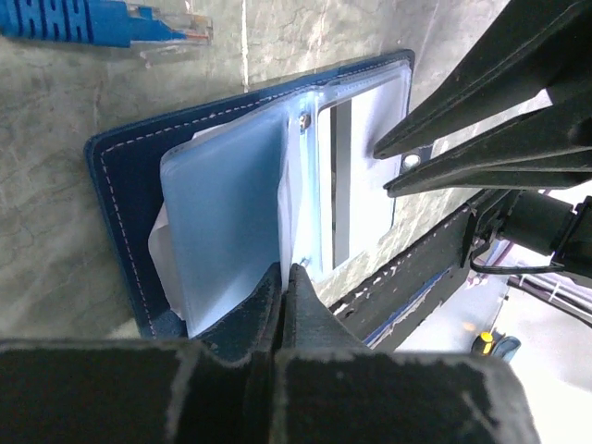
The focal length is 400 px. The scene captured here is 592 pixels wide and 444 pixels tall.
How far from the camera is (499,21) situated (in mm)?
126

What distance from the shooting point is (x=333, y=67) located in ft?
0.525

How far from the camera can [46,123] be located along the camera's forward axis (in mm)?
96

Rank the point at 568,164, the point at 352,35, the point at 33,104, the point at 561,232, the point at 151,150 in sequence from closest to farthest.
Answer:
the point at 33,104
the point at 151,150
the point at 568,164
the point at 352,35
the point at 561,232

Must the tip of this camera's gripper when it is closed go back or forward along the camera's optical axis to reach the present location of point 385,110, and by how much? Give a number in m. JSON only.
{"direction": "forward", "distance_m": 0.036}

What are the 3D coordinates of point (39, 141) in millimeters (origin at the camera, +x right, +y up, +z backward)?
(-61, 19, -96)

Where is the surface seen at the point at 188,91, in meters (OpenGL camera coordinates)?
(-0.032, 0.039, -0.119)

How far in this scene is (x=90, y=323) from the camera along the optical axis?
0.127m

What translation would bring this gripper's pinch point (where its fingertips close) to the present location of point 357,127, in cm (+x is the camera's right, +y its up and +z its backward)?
(2.9, 6.0, -2.6)

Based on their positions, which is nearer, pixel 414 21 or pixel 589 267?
pixel 414 21

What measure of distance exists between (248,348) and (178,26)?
0.085 m

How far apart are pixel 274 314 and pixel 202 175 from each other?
5.3cm

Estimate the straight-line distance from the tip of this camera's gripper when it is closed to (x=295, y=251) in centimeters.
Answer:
2.6

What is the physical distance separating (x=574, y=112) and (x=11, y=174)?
0.488 ft

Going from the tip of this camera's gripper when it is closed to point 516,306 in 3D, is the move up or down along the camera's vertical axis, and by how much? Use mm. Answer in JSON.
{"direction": "down", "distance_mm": 194}

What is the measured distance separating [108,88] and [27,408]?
9.0 centimetres

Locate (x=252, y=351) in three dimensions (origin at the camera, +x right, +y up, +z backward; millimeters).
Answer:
(-8, -23, -72)

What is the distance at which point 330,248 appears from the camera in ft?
0.659

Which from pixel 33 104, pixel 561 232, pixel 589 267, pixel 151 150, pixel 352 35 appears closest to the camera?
pixel 33 104

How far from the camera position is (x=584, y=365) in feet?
3.053

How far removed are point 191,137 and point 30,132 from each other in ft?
0.137

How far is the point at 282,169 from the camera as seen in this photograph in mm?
148

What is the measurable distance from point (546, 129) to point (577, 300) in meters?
0.734

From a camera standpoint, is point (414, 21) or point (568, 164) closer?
point (568, 164)

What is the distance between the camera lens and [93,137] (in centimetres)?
10.4

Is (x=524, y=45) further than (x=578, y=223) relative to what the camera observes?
No

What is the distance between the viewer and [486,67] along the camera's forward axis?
0.131 meters
